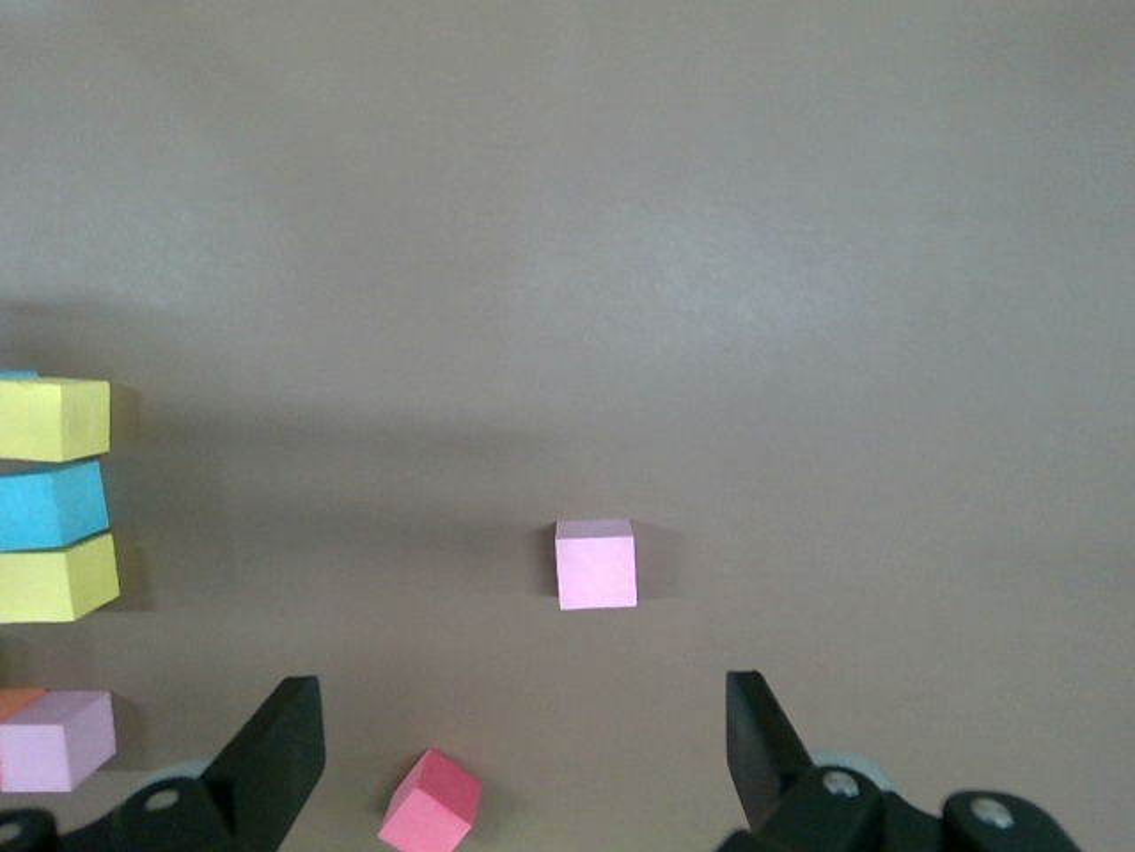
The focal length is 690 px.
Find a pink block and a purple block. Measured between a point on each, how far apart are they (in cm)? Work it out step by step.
Pink block: pixel (593, 549), depth: about 55.1 cm
Purple block: pixel (57, 741), depth: about 58.1 cm
Difference across the image: about 48.7 cm
Depth difference = 58.1 - 55.1 = 3.0 cm
Straight-line distance = sqrt(difference across the image^2 + depth difference^2) = sqrt(48.7^2 + 3.0^2) = 48.8 cm
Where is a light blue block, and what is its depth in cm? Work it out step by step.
Location: (54, 506)
Edge pixels: (45, 468), (56, 547)
Span in pixels = sqrt((56 - 45)^2 + (547 - 468)^2) = 80 px
Actual span: about 6.6 cm
Distance from the camera = focal length * actual span / span in pixels = 690 * 6.6 / 80 = 56.9 cm
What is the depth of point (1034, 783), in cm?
62.8
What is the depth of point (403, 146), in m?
0.574
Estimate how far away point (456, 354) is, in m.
0.593
